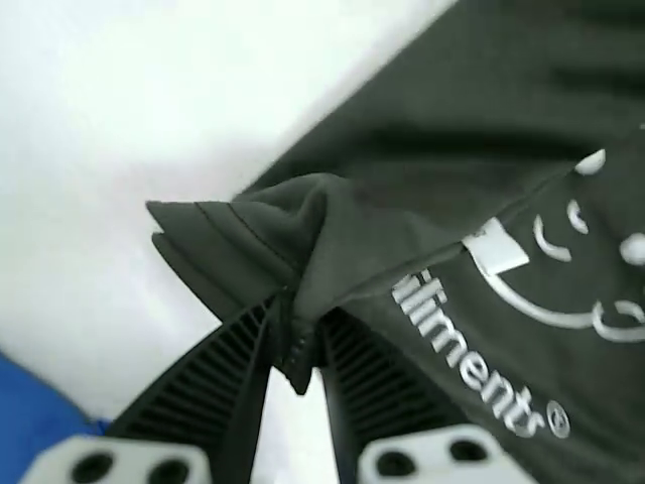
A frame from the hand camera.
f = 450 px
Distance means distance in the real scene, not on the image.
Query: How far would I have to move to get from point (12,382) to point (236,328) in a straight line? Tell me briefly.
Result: 14.0 centimetres
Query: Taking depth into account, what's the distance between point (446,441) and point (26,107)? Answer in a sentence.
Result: I get 18.5 centimetres.
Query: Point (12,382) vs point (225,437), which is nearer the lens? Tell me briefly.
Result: point (225,437)
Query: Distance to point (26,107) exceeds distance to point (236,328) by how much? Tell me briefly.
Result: 6.0 centimetres behind.
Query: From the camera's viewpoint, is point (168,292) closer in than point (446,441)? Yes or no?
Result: no
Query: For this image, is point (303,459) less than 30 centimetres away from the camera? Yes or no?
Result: yes
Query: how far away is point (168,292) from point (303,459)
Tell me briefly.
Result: Estimated: 10.3 centimetres.
